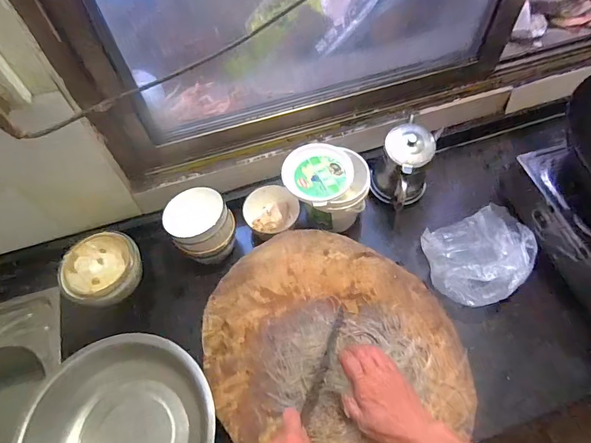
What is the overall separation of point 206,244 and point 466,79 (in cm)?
60.4

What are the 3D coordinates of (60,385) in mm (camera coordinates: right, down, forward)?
(-362, 253, 599)

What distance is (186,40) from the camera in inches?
38.11

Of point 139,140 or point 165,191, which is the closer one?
point 139,140

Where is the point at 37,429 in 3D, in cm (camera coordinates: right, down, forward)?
(-37.7, 30.4, 56.9)

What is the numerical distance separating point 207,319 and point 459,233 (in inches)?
18.87

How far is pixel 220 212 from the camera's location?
0.692m

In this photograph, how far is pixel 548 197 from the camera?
0.694 m

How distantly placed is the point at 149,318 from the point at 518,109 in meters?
0.872

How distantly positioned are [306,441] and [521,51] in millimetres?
964

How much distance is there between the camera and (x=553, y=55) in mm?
893

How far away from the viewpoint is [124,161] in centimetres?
67.8

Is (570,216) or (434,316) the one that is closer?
(434,316)

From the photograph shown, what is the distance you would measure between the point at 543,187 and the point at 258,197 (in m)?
0.539

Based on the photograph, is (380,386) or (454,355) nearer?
(380,386)

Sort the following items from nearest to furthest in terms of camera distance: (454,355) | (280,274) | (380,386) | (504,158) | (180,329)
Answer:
1. (380,386)
2. (454,355)
3. (280,274)
4. (180,329)
5. (504,158)

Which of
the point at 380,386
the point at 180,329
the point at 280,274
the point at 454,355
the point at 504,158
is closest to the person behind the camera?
the point at 380,386

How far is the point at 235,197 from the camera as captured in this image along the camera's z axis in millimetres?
768

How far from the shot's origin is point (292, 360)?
584 millimetres

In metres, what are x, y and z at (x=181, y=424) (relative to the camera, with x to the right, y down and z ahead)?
(-0.180, 0.321, 0.615)

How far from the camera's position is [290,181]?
0.689m

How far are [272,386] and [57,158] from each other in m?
0.495

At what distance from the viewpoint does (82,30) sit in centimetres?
50.3
